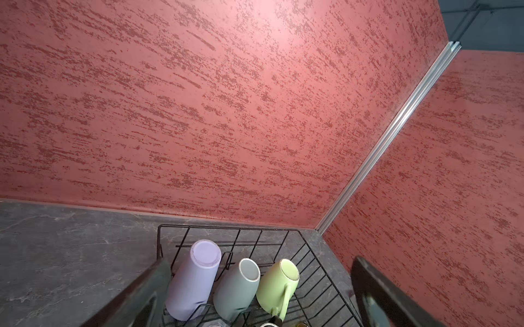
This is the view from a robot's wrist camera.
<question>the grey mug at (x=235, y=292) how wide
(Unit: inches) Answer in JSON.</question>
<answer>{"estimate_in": 3.0}</answer>
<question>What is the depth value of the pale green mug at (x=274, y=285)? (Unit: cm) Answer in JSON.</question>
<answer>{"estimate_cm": 43.6}</answer>
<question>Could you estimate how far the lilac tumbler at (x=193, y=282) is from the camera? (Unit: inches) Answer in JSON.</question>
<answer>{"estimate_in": 12.8}</answer>
